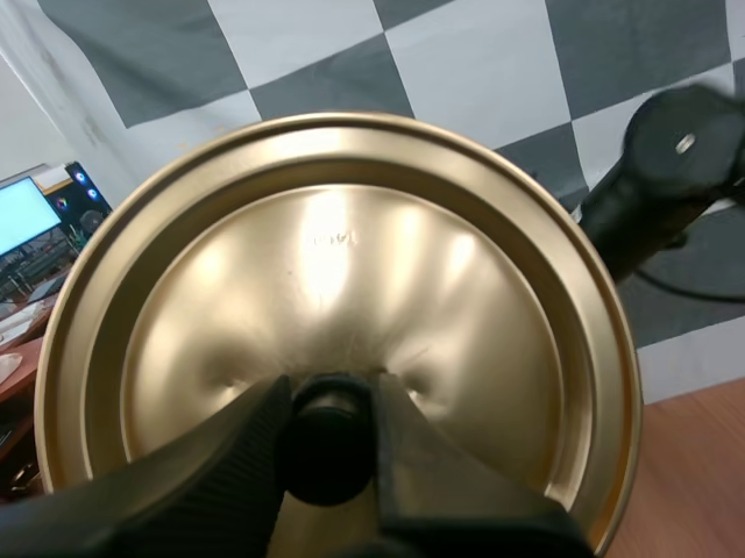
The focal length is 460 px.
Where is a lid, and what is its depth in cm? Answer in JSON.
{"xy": [361, 243], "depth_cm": 15.0}
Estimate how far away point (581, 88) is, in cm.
47.8
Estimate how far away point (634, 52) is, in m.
0.46
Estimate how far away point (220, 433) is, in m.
0.09
